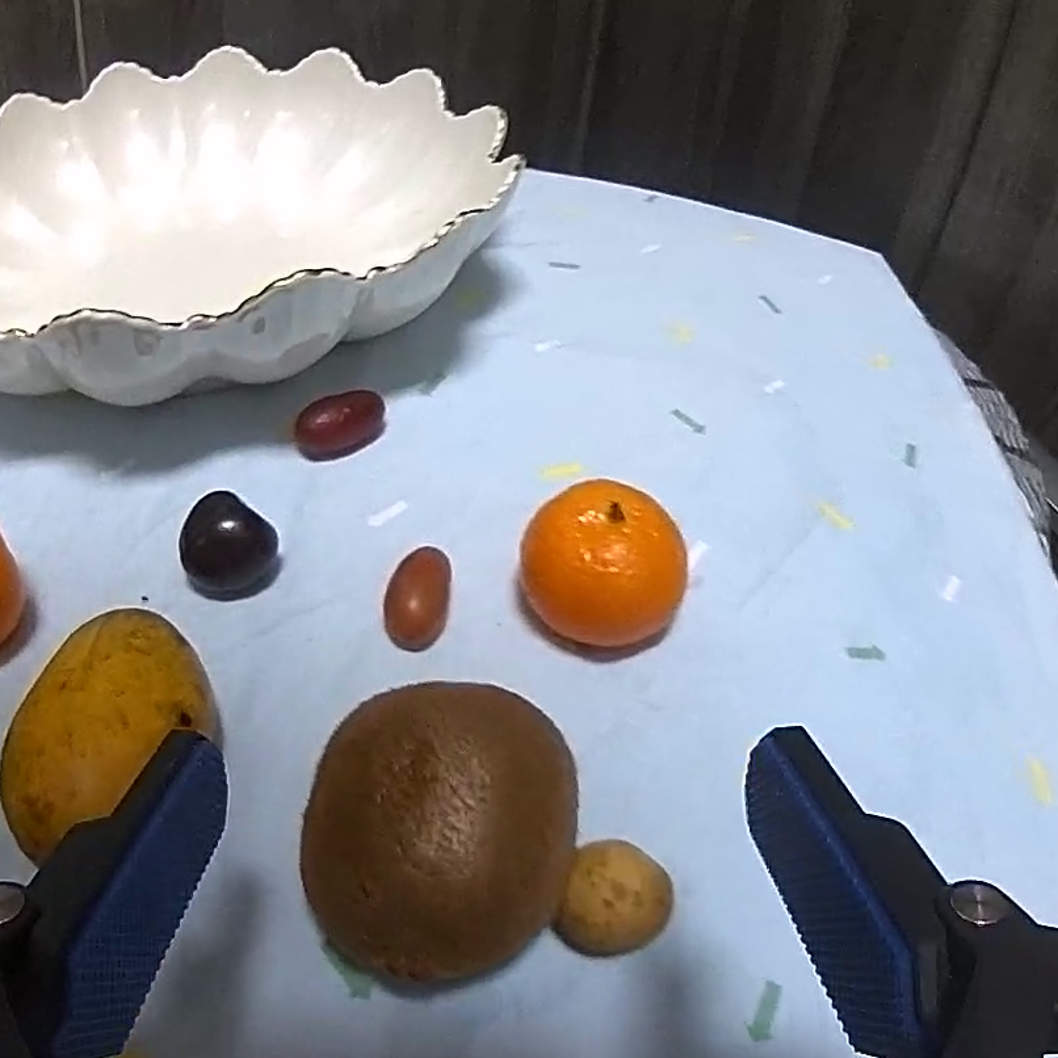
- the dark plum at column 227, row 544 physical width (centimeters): 3.0
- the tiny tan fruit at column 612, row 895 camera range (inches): 5.9
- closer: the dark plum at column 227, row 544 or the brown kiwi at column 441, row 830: brown kiwi
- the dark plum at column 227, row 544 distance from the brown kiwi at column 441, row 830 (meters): 0.112
